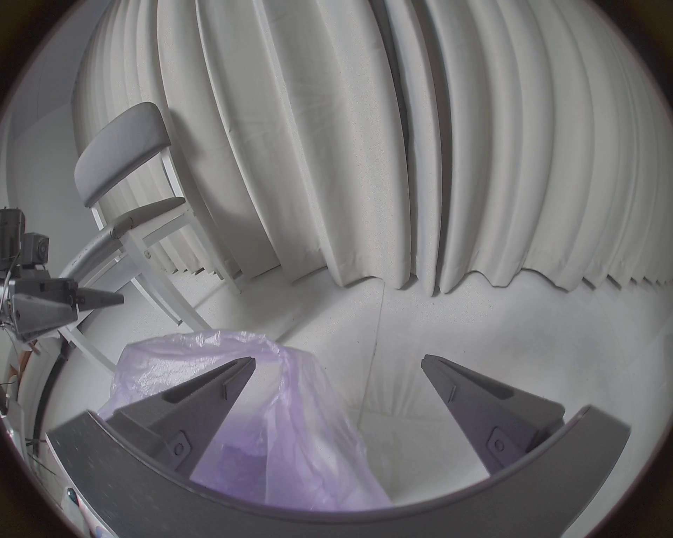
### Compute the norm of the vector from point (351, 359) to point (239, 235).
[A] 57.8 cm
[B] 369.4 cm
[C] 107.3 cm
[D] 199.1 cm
A

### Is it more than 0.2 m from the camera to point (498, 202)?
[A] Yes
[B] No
A

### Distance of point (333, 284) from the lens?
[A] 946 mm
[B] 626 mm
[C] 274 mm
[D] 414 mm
B

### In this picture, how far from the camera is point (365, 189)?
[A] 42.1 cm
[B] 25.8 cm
A

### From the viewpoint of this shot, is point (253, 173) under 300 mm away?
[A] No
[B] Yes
A

